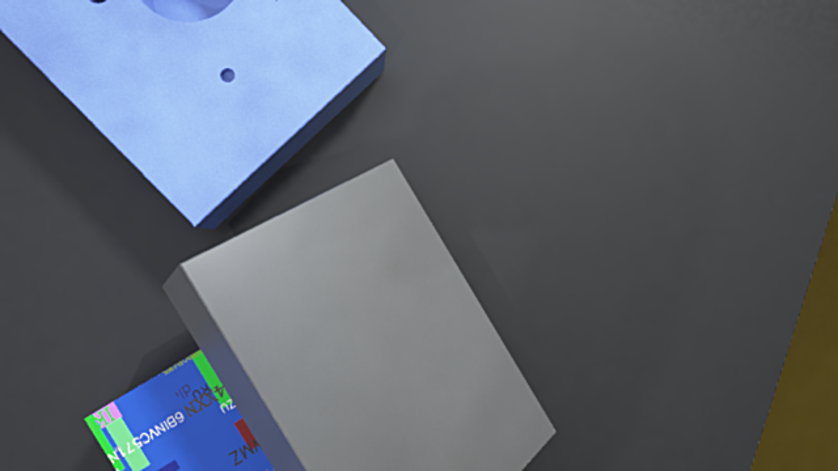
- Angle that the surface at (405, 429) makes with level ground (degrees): 31
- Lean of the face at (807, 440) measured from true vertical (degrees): 0
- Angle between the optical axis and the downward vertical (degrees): 5
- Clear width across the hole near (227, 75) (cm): 0.7
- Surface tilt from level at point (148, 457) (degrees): 0
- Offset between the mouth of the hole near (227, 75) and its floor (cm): 0.5
